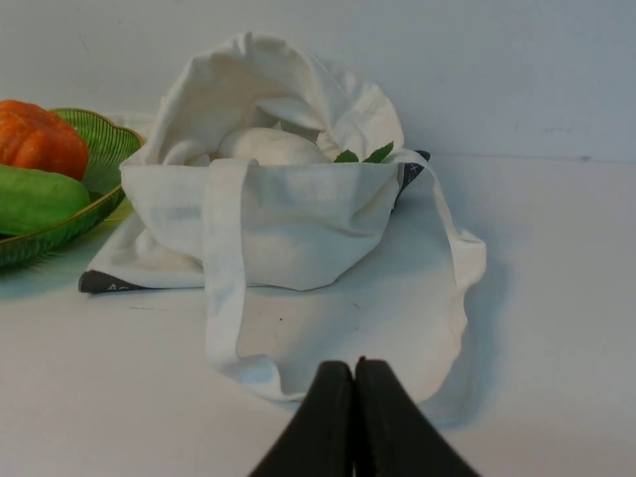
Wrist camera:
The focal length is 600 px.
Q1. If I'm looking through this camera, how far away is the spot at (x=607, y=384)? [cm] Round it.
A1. 33 cm

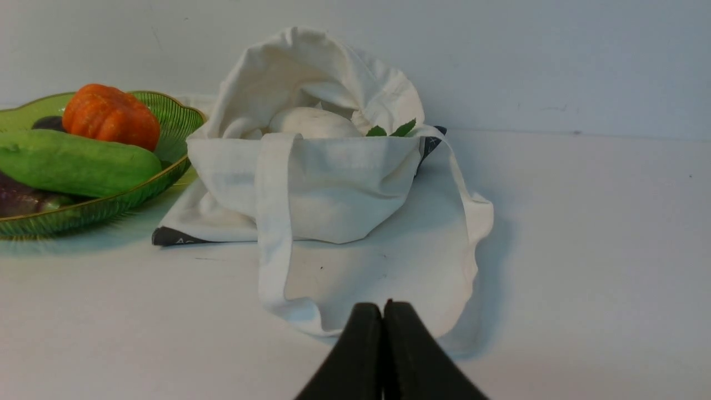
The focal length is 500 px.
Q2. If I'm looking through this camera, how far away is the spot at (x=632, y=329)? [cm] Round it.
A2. 32 cm

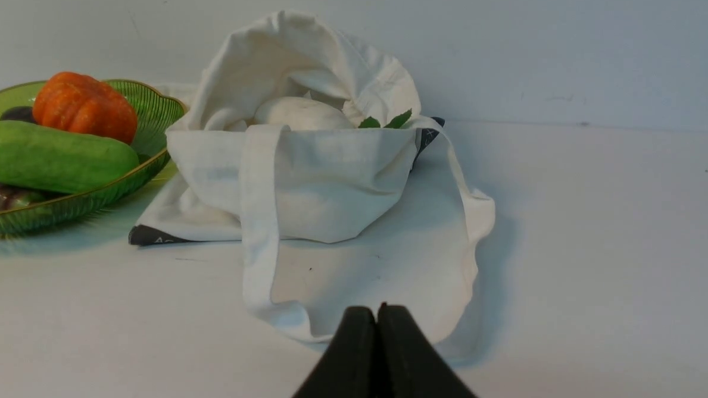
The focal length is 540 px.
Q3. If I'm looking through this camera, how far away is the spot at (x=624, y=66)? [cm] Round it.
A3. 52 cm

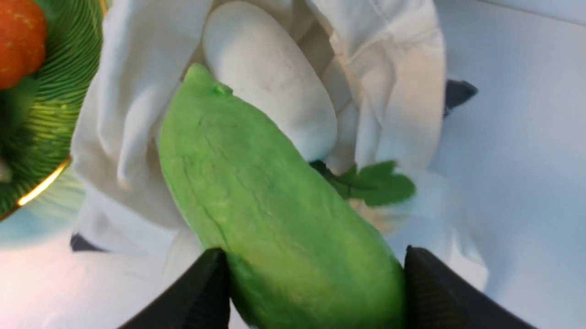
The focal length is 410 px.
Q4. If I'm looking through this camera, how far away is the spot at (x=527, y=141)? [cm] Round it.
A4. 29 cm

